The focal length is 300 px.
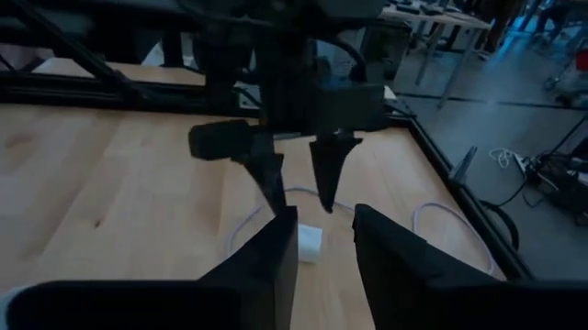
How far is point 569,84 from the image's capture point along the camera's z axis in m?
3.240

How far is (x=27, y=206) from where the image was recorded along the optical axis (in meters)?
0.329

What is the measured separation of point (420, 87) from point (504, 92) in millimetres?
1052

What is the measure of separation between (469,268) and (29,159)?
0.502 m

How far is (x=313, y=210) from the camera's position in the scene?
38.8 cm

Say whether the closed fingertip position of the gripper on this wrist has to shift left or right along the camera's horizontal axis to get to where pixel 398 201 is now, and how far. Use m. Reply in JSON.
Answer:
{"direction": "right", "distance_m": 0.134}

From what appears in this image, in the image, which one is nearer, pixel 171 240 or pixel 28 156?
pixel 171 240

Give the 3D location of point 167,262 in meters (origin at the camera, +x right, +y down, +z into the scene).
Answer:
(-0.135, 0.101, 0.304)

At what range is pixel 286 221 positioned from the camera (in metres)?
0.088

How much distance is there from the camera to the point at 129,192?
14.33 inches

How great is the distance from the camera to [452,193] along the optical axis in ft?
1.465

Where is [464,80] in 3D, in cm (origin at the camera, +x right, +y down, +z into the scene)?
(186.8, -96.0, 328.4)

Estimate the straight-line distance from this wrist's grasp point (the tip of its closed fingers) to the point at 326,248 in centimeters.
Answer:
25.0

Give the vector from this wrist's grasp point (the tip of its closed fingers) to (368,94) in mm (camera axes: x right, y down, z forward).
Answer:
(42, -71, 108)

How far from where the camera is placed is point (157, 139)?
17.60 inches

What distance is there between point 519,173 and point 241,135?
2452 mm

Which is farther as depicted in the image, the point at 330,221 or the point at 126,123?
the point at 126,123

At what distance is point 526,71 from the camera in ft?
12.607

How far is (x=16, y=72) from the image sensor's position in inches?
19.42

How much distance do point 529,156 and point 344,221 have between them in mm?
2560

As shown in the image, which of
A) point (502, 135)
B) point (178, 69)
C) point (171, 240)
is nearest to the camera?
point (171, 240)

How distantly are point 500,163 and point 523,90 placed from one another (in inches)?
70.36

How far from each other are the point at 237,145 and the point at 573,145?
3.020 m

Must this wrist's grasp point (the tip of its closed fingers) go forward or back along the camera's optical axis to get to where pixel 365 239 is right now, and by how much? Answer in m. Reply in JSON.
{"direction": "back", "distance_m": 0.021}

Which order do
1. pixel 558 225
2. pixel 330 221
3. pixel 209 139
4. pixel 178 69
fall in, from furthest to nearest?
pixel 558 225 → pixel 178 69 → pixel 330 221 → pixel 209 139

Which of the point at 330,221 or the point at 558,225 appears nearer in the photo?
the point at 330,221

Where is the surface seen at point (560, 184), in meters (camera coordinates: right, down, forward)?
(1.716, 0.124, 1.903)
